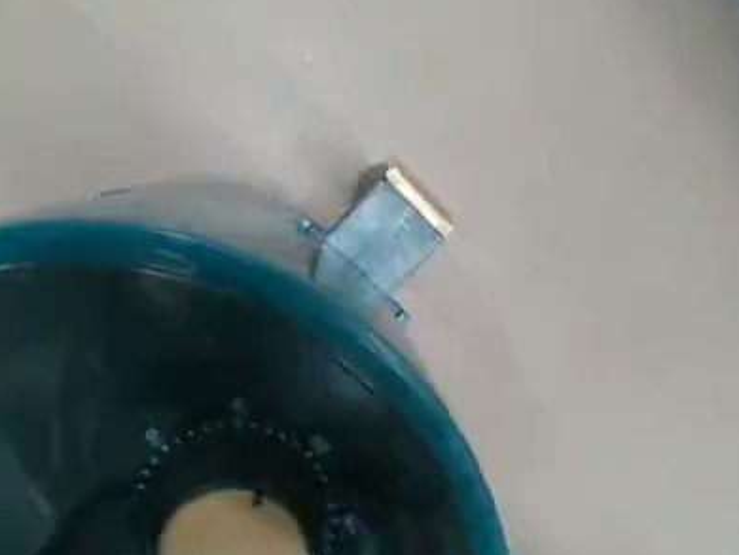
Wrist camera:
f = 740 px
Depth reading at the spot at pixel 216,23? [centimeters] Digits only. 40.2
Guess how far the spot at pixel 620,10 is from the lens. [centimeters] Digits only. 42.5
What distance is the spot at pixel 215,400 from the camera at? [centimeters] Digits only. 16.4
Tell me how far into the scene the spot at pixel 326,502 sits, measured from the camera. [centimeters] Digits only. 16.8
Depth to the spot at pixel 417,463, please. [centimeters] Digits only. 17.1
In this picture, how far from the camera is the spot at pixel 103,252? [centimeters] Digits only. 15.9
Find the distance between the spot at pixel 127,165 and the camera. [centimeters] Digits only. 40.6
